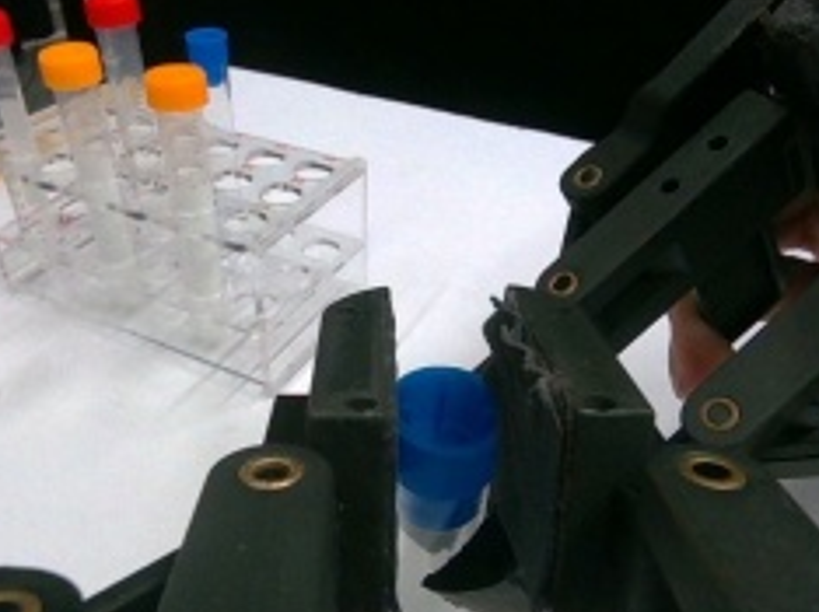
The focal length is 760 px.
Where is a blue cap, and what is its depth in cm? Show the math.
Location: (449, 407)
Edges: (446, 368), (446, 529)
Apparent span = 529 - 368 = 161 px
Physical span ~ 2.0 cm
Distance = focal length * physical span / apparent span = 760 * 2.0 / 161 = 9.4 cm
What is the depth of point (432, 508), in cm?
9.0
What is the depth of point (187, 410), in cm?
30.2
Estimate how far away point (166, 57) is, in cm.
144.7
